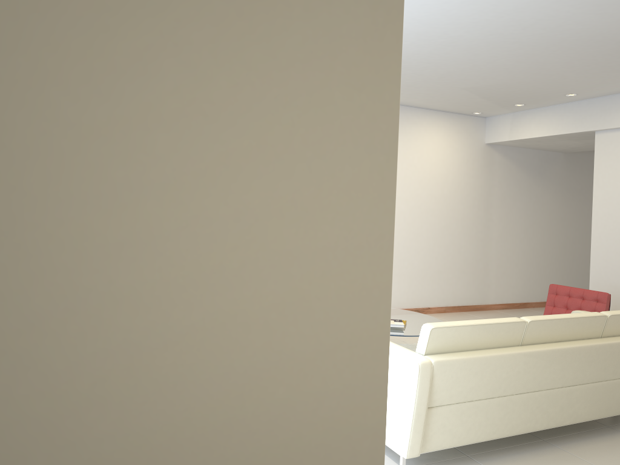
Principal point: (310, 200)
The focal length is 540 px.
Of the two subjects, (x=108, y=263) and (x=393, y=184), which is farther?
(x=393, y=184)

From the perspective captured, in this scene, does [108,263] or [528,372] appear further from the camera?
[528,372]

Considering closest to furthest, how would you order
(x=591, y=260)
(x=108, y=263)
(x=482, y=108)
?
1. (x=108, y=263)
2. (x=591, y=260)
3. (x=482, y=108)

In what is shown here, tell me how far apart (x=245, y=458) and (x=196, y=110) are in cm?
62

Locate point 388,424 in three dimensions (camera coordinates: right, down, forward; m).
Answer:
(0.47, 1.35, 3.24)

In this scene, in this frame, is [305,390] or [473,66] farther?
[473,66]

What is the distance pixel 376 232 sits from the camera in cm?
107

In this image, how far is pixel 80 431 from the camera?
84cm

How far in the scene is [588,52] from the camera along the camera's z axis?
17.1 ft

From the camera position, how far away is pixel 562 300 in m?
6.05

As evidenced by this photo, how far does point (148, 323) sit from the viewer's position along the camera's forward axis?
879 millimetres

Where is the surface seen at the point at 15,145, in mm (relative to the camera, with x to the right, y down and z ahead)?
(-436, -83, 794)

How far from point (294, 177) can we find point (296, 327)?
0.28 metres

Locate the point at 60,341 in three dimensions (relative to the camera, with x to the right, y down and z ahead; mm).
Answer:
(-383, 216, 823)

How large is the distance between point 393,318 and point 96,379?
5255 millimetres

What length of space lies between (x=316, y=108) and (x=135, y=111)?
0.33 metres

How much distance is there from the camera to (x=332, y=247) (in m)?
1.03

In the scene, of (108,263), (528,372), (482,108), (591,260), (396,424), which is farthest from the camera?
(482,108)

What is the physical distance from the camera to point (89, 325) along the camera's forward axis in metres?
0.84

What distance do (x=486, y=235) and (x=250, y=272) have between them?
8504 millimetres

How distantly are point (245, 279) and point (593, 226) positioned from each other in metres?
7.29

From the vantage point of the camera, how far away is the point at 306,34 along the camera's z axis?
1.00 metres

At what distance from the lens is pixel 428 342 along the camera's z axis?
3126 millimetres
